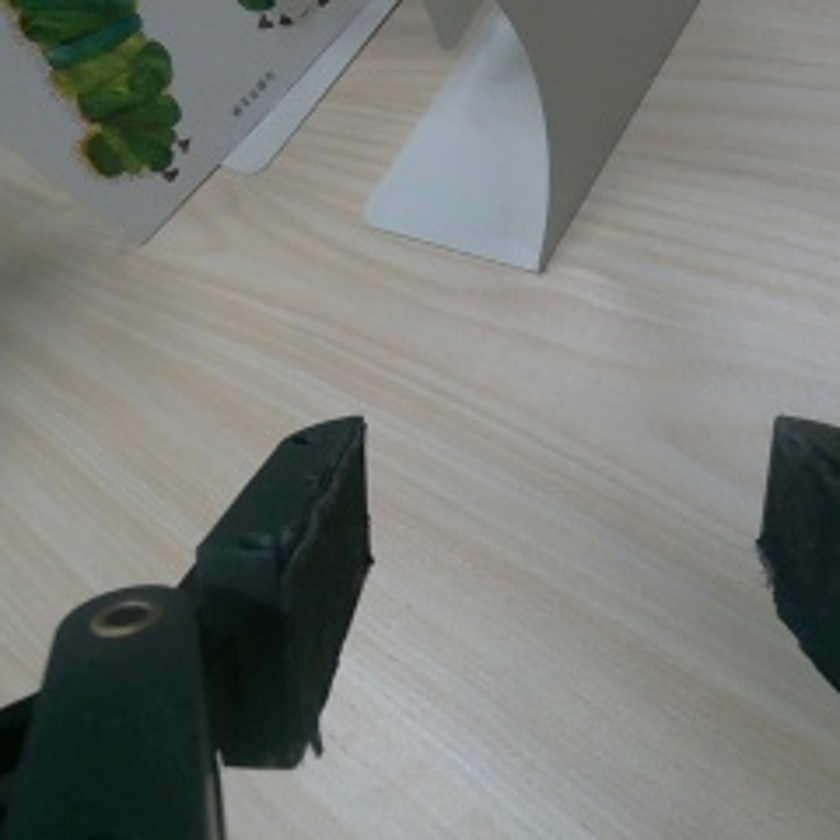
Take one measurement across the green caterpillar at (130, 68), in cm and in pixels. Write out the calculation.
Physical size ≈ 4.2 cm
Opposite edges: (69, 99), (166, 50)
Size in the image = √((166 − 69)² + (99 − 50)²) = 109 px
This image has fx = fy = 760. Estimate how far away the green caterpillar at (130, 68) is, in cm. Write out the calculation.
Depth = focal length × physical size / size in the image = 760 × 4.2 / 109 = 29.3 cm
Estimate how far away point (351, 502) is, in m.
0.092
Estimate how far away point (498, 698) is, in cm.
19.8
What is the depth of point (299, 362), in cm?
27.1
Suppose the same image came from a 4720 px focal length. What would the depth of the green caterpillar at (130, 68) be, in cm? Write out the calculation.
Depth = focal length × physical size / size in the image = 4720 × 4.2 / 109 = 181.9 cm
